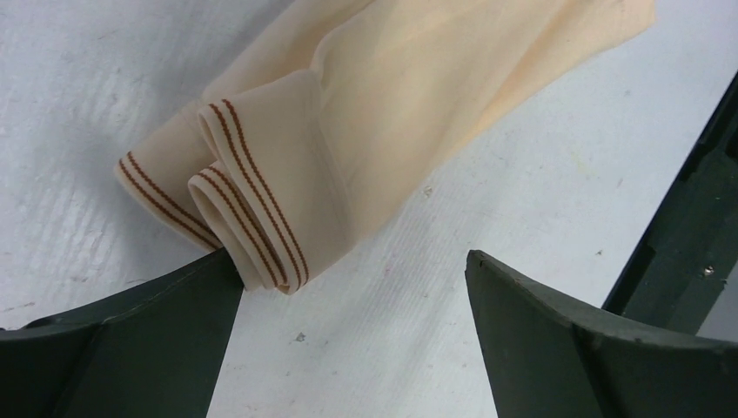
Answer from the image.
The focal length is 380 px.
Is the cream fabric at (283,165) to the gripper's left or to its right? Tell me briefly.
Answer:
From what I can see, left.
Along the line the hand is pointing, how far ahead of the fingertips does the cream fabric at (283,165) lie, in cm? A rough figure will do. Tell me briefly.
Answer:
1 centimetre in the pointing direction.
